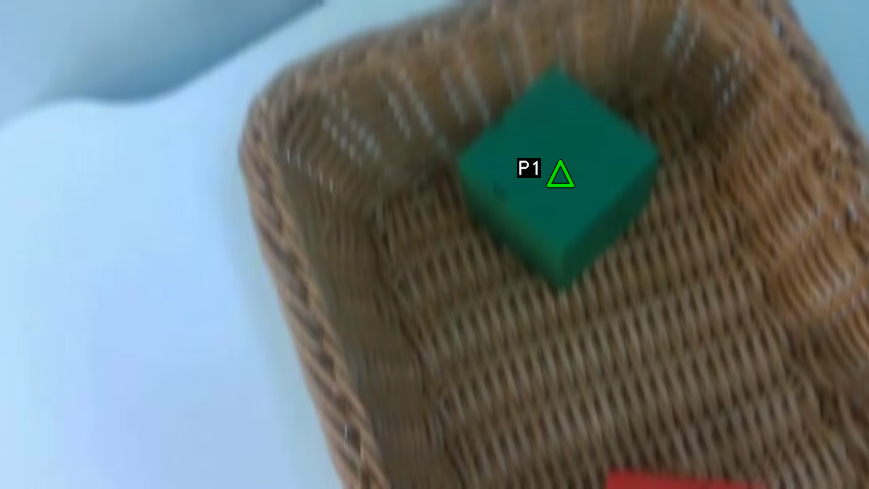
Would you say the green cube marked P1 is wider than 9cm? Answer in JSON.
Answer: {"value": false}
